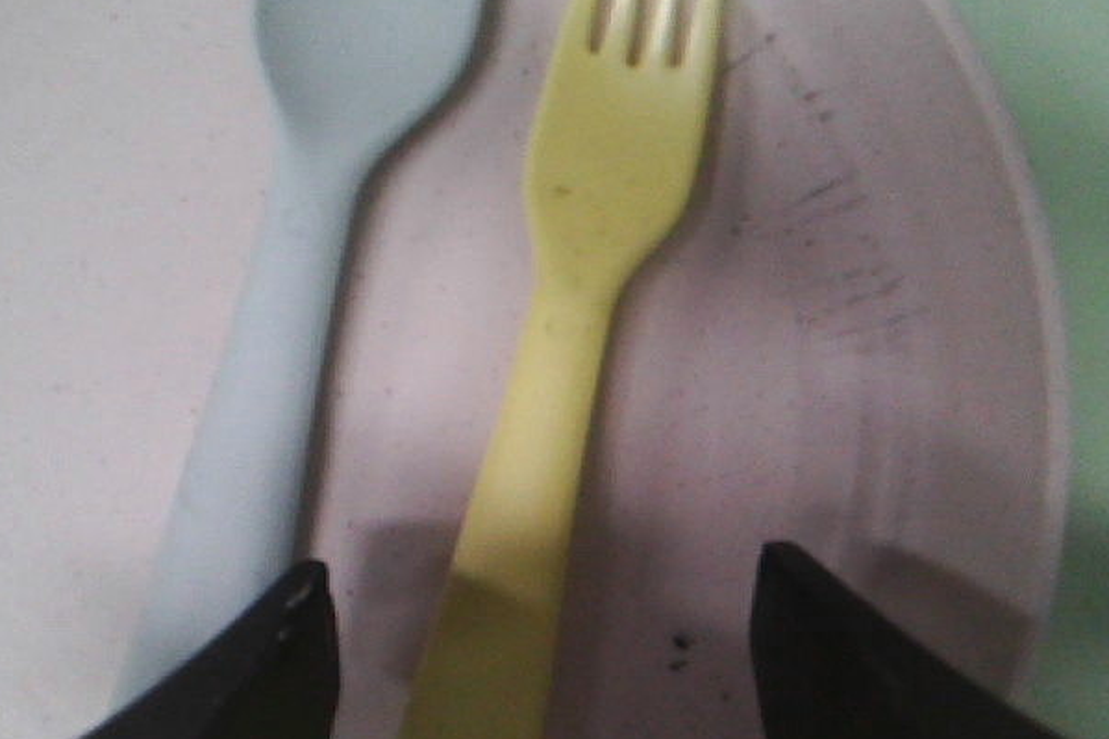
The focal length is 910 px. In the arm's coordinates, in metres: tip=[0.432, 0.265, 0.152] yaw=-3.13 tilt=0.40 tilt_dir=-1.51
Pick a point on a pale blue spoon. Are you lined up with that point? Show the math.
Pale blue spoon: at (367, 32)
Spot straight below the gripper: (564, 605)
Gap right in the image: about -0.026 m
Gap up in the image: about 0.082 m
Image right, in the arm's axes = (cos(yaw), sin(yaw)) = (cos(-3.13), sin(-3.13)) = (-1.000, -0.012)
Image up, in the arm's axes = (-sin(yaw), cos(yaw)) = (0.012, -1.000)
Move = gap right * image right + gap up * image up = -0.026 * (-1.000, -0.012) + 0.082 * (0.012, -1.000) = (0.027, -0.082) m
Target = tip + move = (0.432, 0.265) + (0.027, -0.082) = (0.459, 0.183) m
Length of the move = sqrt(0.027^2 + (-0.082)^2) = 0.086 m
Lined up (within 0.02 m)? 0.086 >= 0.02, so no
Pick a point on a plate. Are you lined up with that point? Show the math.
Plate: at (835, 376)
Spot straight below the gripper: (564, 605)
Gap right in the image: about 0.042 m
Gap up in the image: about 0.032 m
Image right, in the arm's axes = (cos(yaw), sin(yaw)) = (cos(-3.13), sin(-3.13)) = (-1.000, -0.012)
Image up, in the arm's axes = (-sin(yaw), cos(yaw)) = (0.012, -1.000)
Move = gap right * image right + gap up * image up = 0.042 * (-1.000, -0.012) + 0.032 * (0.012, -1.000) = (-0.042, -0.033) m
Target = tip + move = (0.432, 0.265) + (-0.042, -0.033) = (0.390, 0.232) m
Length of the move = sqrt((-0.042)^2 + (-0.033)^2) = 0.053 m
Lined up (within 0.02 m)? 0.053 >= 0.02, so no
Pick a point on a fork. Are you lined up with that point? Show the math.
Fork: at (617, 136)
Spot straight below the gripper: (564, 605)
Gap right in the image: about 0.009 m
Gap up in the image: about 0.067 m
Image right, in the arm's axes = (cos(yaw), sin(yaw)) = (cos(-3.13), sin(-3.13)) = (-1.000, -0.012)
Image up, in the arm's axes = (-sin(yaw), cos(yaw)) = (0.012, -1.000)
Move = gap right * image right + gap up * image up = 0.009 * (-1.000, -0.012) + 0.067 * (0.012, -1.000) = (-0.008, -0.067) m
Target = tip + move = (0.432, 0.265) + (-0.008, -0.067) = (0.424, 0.198) m
Length of the move = sqrt((-0.008)^2 + (-0.067)^2) = 0.067 m
Lined up (within 0.02 m)? 0.067 >= 0.02, so no
